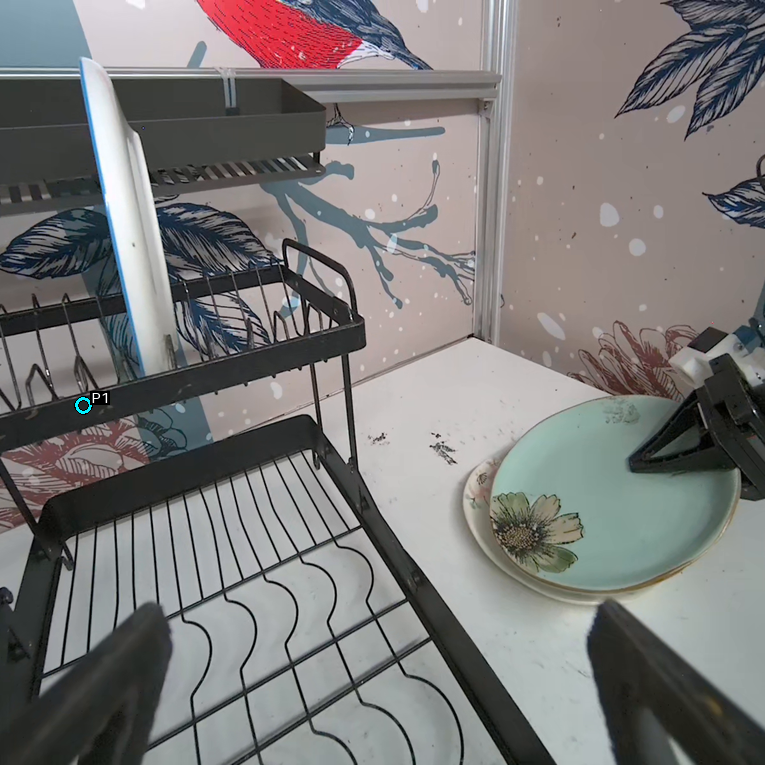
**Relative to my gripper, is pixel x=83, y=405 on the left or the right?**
Looks like left.

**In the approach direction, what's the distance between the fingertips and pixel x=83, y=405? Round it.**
About 0.13 metres.

